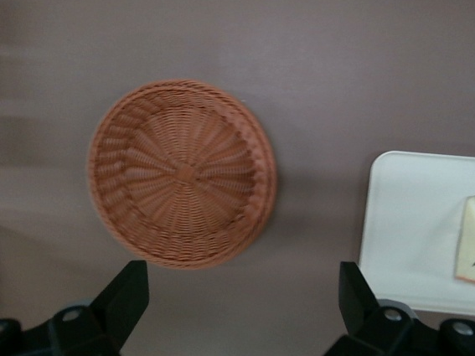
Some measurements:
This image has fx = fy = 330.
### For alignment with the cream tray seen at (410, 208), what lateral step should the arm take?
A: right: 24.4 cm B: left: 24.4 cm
A

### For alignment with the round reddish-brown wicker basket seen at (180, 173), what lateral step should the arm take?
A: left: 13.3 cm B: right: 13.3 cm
A

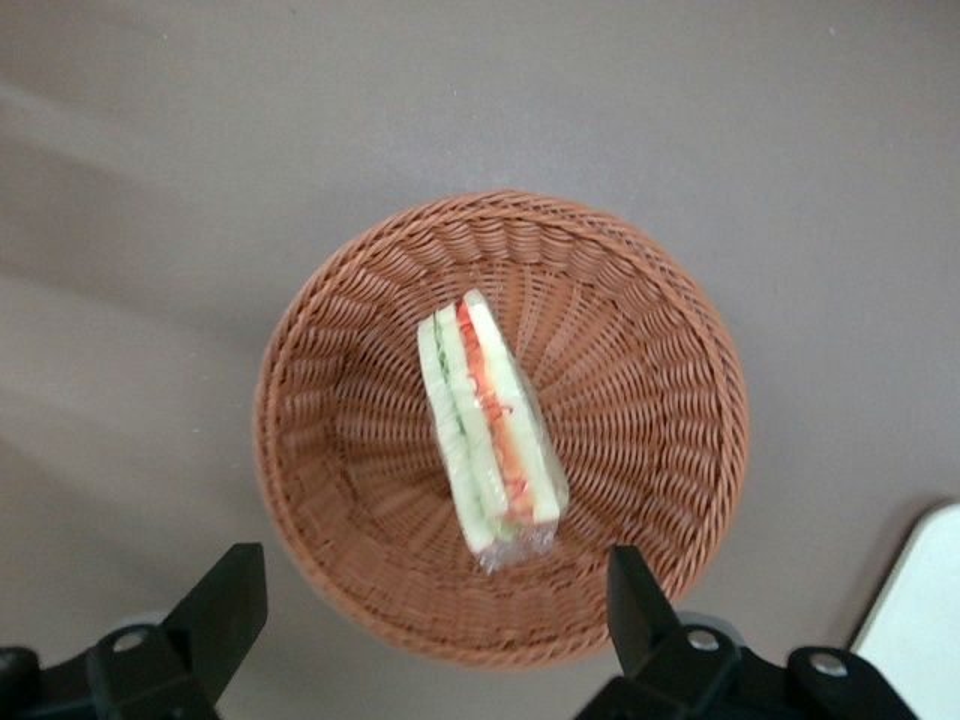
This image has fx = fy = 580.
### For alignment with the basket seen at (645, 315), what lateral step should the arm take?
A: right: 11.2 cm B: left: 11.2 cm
A

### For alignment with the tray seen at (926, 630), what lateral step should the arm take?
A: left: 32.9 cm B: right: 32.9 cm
B

